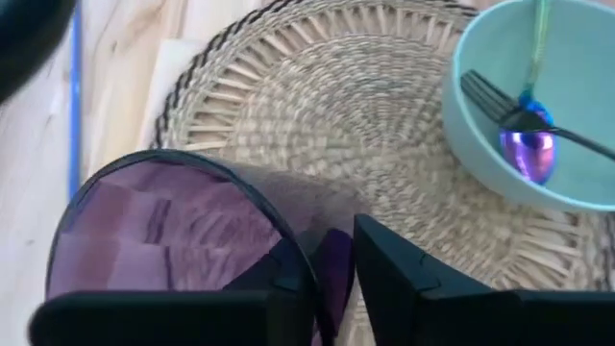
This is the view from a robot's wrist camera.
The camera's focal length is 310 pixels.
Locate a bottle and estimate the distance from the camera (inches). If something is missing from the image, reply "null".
null
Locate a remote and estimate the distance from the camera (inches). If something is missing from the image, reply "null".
null
Find the black fork and give the pixel. If something is missing from the image, reply "null".
(x=500, y=106)
Depth estimate for the spot at (x=504, y=36), please. Give it in inches.
around 8.9 inches
